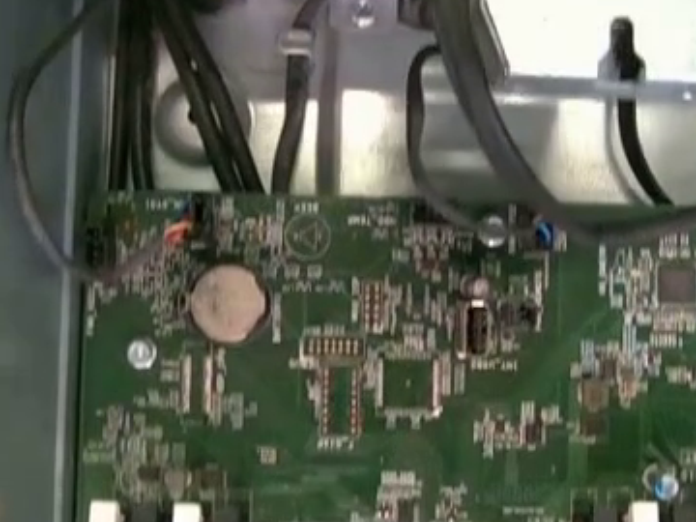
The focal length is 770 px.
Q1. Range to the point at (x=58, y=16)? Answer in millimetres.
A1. 196 mm.

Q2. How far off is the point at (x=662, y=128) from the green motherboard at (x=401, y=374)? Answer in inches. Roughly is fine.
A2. 4 in.

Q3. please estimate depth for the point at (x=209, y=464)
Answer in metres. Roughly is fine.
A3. 0.21 m.

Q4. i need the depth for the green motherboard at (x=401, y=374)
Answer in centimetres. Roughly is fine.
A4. 21 cm.

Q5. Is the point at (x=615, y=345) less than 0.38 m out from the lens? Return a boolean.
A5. True

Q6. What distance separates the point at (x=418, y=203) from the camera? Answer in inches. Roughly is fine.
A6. 8 in.

